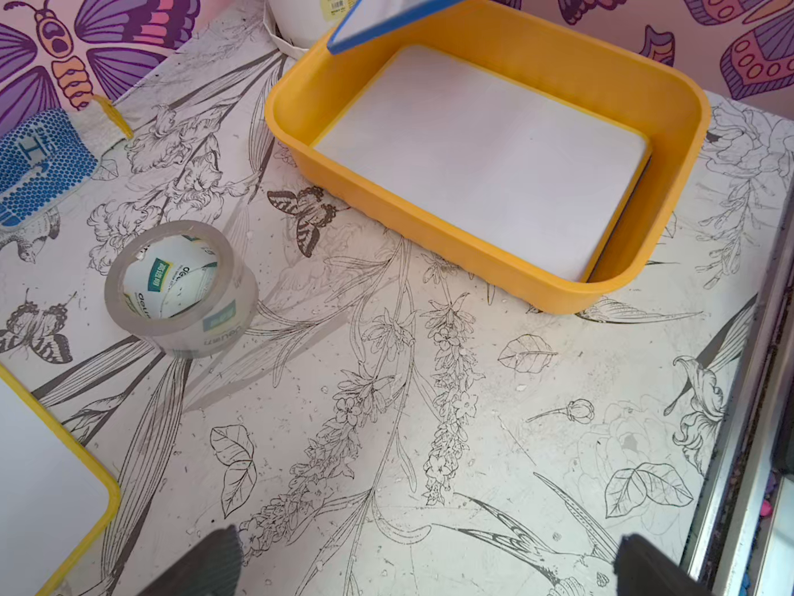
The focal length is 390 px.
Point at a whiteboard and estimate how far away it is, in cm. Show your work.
Position in the image: (493, 156)
Opposite edges: (364, 90), (617, 214)
Apparent span = √((617 - 364)² + (214 - 90)²) = 282 px
Actual span ≈ 29.2 cm
Depth = focal length · actual span / apparent span = 390 · 29.2 / 282 = 40.4 cm
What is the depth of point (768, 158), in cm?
40.0
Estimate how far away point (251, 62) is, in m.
0.48
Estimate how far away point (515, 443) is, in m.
0.30
